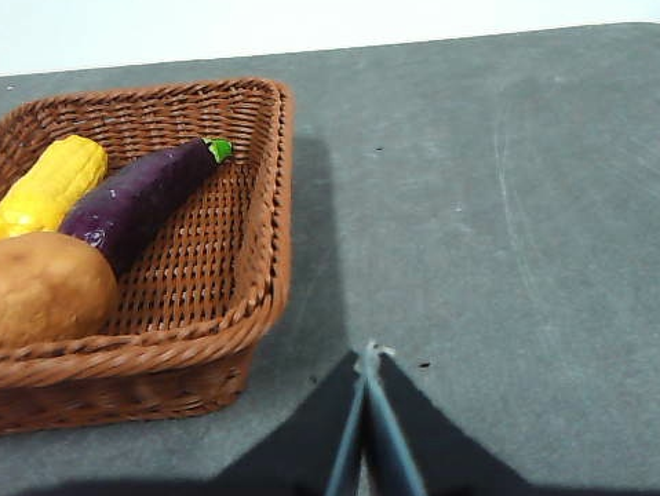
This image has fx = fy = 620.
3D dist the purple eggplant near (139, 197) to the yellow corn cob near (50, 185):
5.3 centimeters.
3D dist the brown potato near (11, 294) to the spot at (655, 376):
27.5 centimeters.
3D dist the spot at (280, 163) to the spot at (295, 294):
7.2 centimeters.
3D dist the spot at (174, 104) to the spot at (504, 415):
31.3 centimeters.
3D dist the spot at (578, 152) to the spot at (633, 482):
28.2 centimeters.
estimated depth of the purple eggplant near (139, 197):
35.0 centimeters.
